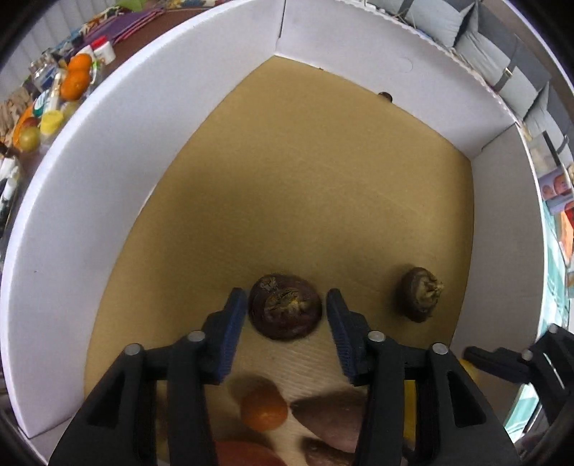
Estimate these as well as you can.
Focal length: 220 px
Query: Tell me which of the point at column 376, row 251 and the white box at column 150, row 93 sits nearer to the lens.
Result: The white box at column 150, row 93.
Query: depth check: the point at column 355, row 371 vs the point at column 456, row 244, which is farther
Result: The point at column 456, row 244.
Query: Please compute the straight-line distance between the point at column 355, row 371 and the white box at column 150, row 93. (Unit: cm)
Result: Roughly 17.4 cm.
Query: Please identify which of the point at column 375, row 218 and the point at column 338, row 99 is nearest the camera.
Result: The point at column 375, row 218.
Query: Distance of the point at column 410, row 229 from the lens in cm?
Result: Roughly 16.6 cm.
